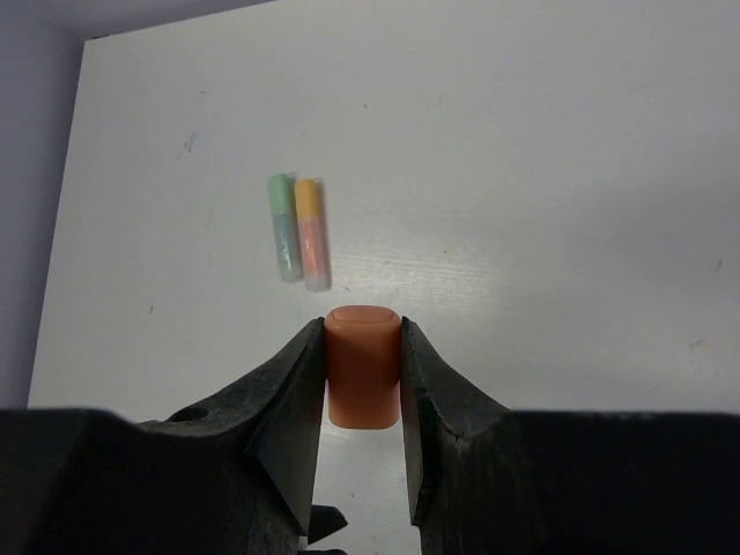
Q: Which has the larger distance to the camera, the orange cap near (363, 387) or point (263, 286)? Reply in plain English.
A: Given the orange cap near (363, 387) and point (263, 286), the farther one from the lens is point (263, 286).
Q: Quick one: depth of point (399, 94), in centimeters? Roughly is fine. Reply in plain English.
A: Point (399, 94) sits 47 cm from the camera.
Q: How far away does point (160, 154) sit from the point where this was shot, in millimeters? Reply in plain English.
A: Along the camera's viewing axis, point (160, 154) is 596 mm out.
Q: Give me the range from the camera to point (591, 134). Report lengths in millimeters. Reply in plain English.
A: From the viewpoint of this photo, point (591, 134) is 389 mm away.
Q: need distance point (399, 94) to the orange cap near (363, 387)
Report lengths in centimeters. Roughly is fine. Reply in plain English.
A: Measured point to point, point (399, 94) and the orange cap near (363, 387) are 39 cm apart.
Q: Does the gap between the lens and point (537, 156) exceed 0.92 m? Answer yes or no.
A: No
